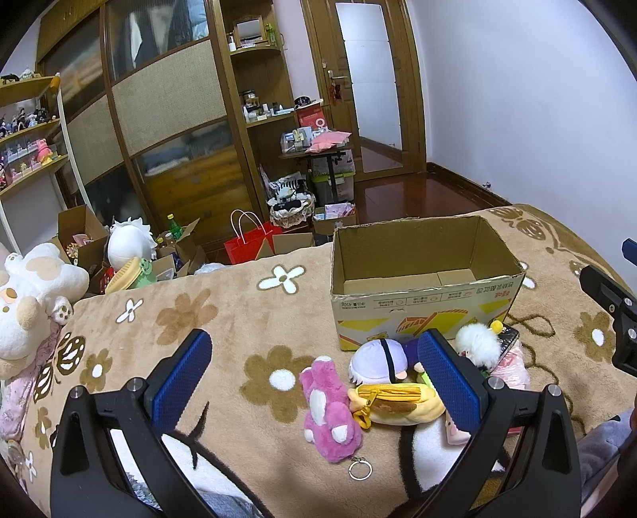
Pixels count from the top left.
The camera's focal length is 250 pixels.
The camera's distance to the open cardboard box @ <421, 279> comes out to 39.5 centimeters.
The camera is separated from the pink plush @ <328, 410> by 21.2 centimeters.
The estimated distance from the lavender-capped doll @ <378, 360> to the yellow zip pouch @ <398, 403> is 6.6 centimeters.
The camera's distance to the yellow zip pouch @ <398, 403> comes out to 18.8 centimeters.
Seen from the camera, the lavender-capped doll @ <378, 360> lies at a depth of 25.1 centimeters.
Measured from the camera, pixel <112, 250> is 74.9 centimeters away.
